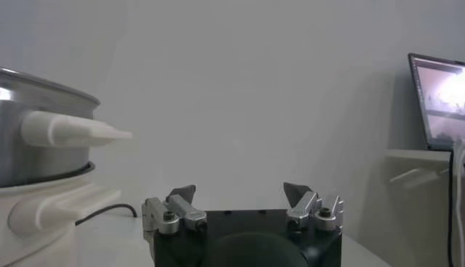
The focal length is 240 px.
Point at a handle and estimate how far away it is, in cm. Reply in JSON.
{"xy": [52, 130], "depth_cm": 16.5}
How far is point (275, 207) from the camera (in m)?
0.599
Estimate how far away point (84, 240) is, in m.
0.403
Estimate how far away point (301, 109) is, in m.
0.605
